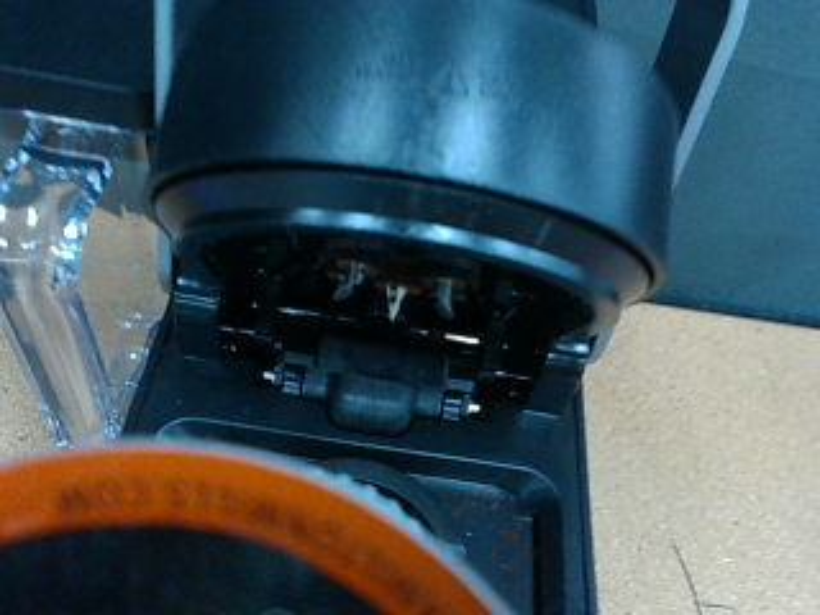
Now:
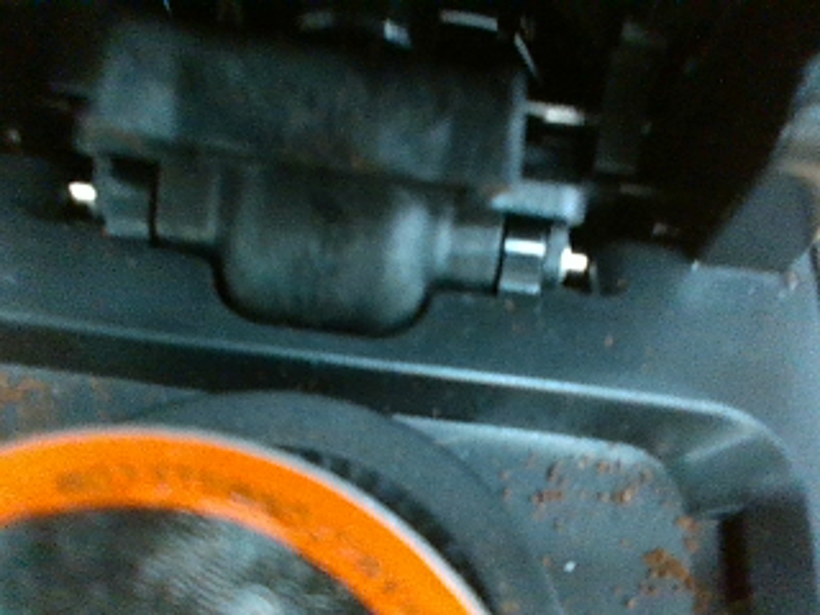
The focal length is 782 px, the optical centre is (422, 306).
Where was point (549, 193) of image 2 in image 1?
[462, 383]
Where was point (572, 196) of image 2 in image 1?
[471, 384]
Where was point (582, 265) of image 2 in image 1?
[478, 408]
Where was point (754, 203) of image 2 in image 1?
[541, 387]
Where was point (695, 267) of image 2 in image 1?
[524, 411]
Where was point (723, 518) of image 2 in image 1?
[532, 516]
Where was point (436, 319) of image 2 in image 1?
[416, 430]
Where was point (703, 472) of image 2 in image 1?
[524, 496]
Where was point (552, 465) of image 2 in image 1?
[463, 493]
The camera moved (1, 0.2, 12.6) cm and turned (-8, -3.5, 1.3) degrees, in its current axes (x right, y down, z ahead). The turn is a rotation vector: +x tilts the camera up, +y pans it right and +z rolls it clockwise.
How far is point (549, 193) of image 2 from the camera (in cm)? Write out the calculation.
Match in image 1: (462, 383)
Lens distortion: small
Corrected for the turn = (462, 383) rotated by (8, 3.5, -1.3) degrees = (510, 272)
Parallax in y = 272 - 193 = 79 px
Pixels from centre = 272 - 306 = -34 px
Depth = (focal length * move down - pixels from centre * move ahead) / parallax = (782 * 0.2 - (-34) * 12.6) / 79 = (156.4 - (-428.4)) / 79 = 584.8 / 79 = 7.4 cm
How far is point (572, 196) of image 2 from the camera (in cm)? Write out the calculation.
Match in image 1: (471, 384)
Lens distortion: small
Corrected for the turn = (471, 384) rotated by (8, 3.5, -1.3) degrees = (520, 273)
Parallax in y = 273 - 196 = 77 px
Pixels from centre = 273 - 306 = -33 px
Depth = (focal length * move down - pixels from centre * move ahead) / parallax = (782 * 0.2 - (-33) * 12.6) / 77 = (156.4 - (-415.8)) / 77 = 572.2 / 77 = 7.4 cm
